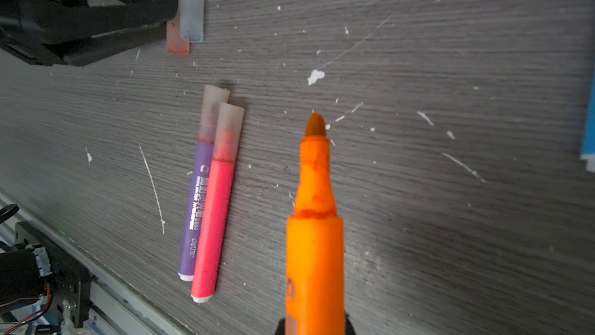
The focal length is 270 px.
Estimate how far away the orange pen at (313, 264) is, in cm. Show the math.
Real size ~ 1.4 cm
Edges: (286, 264), (344, 264)
Size in pixels = 344 - 286 = 58 px
Depth = focal length * real size / size in pixels = 270 * 1.4 / 58 = 6.5 cm
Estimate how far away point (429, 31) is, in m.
0.123
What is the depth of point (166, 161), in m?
0.221
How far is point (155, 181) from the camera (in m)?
0.230
